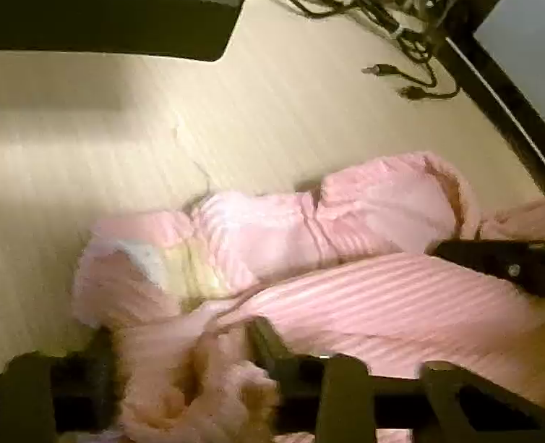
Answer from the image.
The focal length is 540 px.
Prompt: Locate the pink ribbed garment and estimate the distance from the camera (centimeters).
Response: (363, 294), 17.3 centimeters

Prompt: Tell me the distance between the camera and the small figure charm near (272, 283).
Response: Not found.

